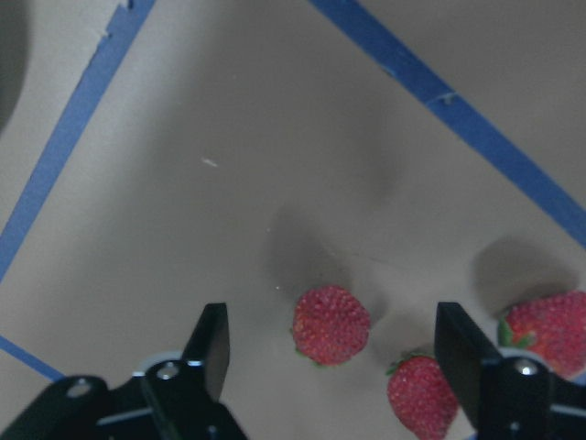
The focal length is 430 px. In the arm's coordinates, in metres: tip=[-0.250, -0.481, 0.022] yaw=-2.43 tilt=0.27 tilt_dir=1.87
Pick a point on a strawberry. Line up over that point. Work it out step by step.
Strawberry: at (330, 321)
Going straight down, the gripper lands at: (330, 319)
Gap right in the image ≈ -0.001 m
Gap up in the image ≈ -0.001 m
Image right, in the arm's axes = (cos(yaw), sin(yaw)) = (cos(-2.43), sin(-2.43)) = (-0.757, -0.653)
Image up, in the arm's axes = (-sin(yaw), cos(yaw)) = (0.653, -0.757)
Move = gap right × image right + gap up × image up = -0.001 × (-0.757, -0.653) + (-0.001) × (0.653, -0.757) = (0.000, 0.001) m
Target = tip + move = (-0.250, -0.481) + (0.000, 0.001) = (-0.250, -0.480) m
Length of the move = √(0.000² + 0.001²) = 0.001 m
Lined up already (within 0.02 m)? 0.001 < 0.02, so yes
